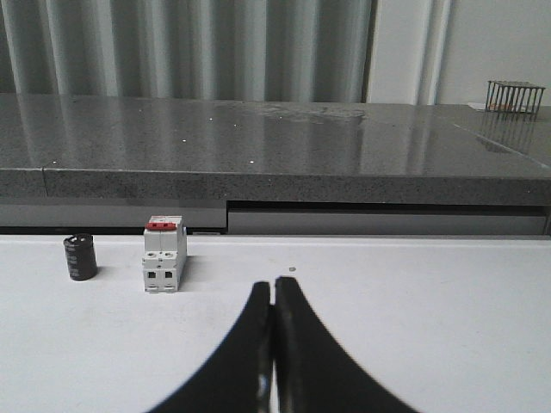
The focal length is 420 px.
Please estimate the real-world length of the black cylinder, taking its longest visible dimension.
[1] 1.4 cm [2] 2.7 cm [3] 10.2 cm [4] 5.2 cm
Answer:
4
